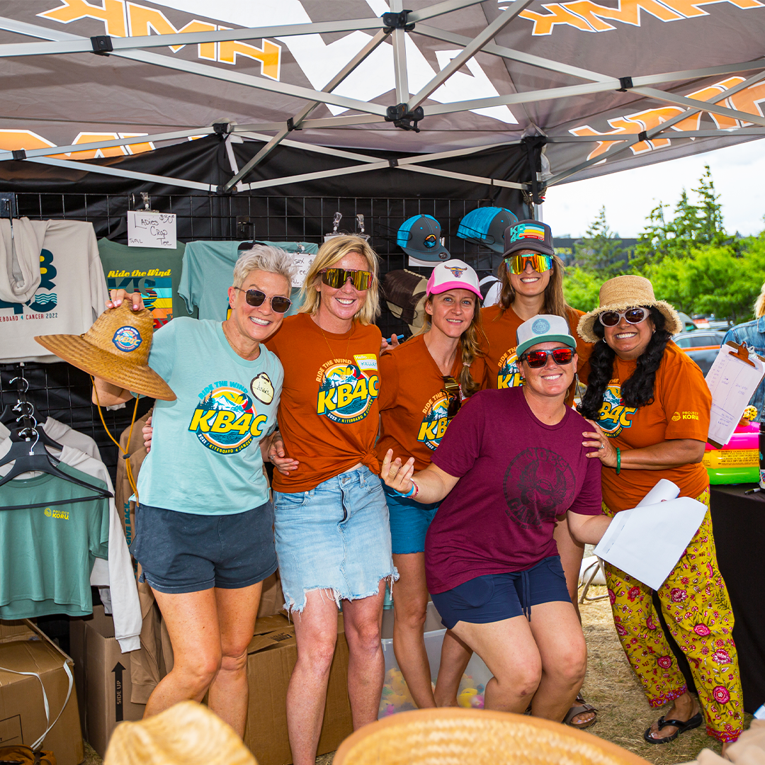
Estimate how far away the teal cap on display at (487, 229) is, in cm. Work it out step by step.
Endpoints: (458, 226), (504, 243)
True size: about 30.4 cm
Apparent size = sqrt((504 - 458)^2 + (243 - 226)^2) = 49 px
Focal length: about 660 px
Distance from the camera = focal length * true size / apparent size = 660 * 30.4 / 49 = 409.5 cm
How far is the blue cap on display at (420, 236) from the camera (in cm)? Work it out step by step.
Endpoints: (399, 228), (449, 258)
True size: about 35.2 cm
Apparent size = sqrt((449 - 399)^2 + (258 - 228)^2) = 58 px
Distance from the camera = focal length * true size / apparent size = 660 * 35.2 / 58 = 400.6 cm
